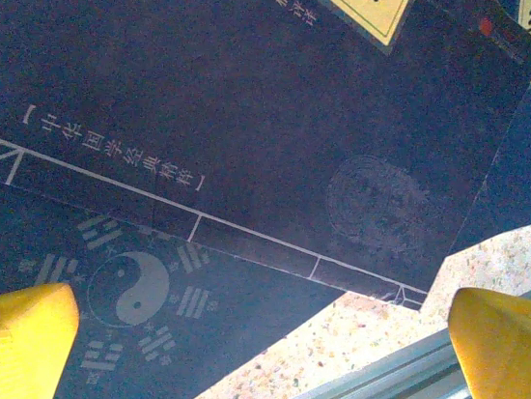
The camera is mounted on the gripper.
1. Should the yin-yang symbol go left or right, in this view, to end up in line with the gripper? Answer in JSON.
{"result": "right"}
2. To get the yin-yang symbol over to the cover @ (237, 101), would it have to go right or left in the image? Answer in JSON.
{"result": "right"}
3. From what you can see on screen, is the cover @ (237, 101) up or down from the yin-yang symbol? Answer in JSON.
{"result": "up"}
